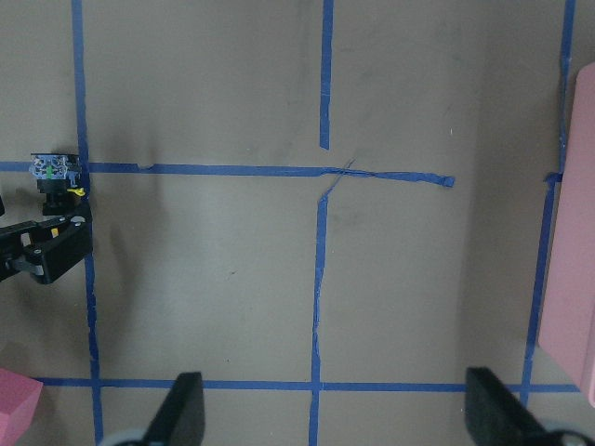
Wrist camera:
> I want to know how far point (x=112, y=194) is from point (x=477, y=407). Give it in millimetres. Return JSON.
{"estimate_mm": 407}
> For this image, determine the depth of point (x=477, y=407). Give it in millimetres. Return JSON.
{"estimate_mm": 135}
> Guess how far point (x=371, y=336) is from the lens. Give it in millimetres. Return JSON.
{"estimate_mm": 475}
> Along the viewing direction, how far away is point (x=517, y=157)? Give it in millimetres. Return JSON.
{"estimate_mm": 444}
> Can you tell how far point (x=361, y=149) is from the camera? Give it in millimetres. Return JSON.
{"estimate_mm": 440}
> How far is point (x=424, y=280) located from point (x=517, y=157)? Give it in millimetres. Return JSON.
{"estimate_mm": 159}
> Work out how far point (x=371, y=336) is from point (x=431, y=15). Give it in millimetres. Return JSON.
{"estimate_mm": 336}
